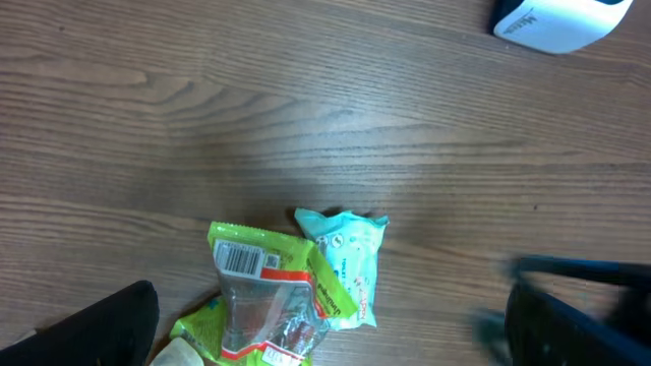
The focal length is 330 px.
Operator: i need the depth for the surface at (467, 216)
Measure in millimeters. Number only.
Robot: 345
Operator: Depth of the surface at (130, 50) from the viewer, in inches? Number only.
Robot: 11.2
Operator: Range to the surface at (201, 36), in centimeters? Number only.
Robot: 29.0
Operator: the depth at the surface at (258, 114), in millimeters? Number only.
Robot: 304
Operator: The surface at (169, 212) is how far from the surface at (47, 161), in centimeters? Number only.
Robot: 11.0
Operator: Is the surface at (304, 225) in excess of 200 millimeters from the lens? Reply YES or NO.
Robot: YES
